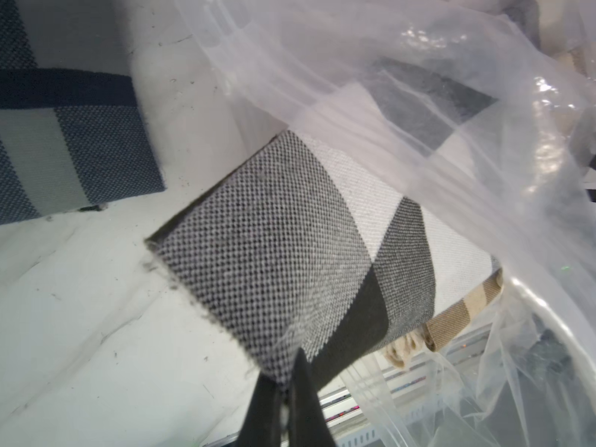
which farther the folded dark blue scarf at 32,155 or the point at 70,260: the point at 70,260
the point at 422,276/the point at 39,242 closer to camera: the point at 422,276
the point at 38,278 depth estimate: 22.3 cm
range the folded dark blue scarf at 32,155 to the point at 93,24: 9.4 cm
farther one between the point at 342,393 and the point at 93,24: the point at 342,393
